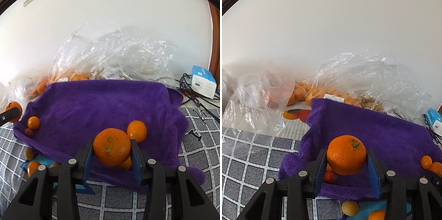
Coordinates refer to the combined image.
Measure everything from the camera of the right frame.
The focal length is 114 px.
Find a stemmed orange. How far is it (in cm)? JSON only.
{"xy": [346, 155], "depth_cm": 9.8}
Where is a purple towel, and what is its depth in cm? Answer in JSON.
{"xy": [385, 131], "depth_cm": 29.3}
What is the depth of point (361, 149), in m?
0.11
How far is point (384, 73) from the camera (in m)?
0.34
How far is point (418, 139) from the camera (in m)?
0.30
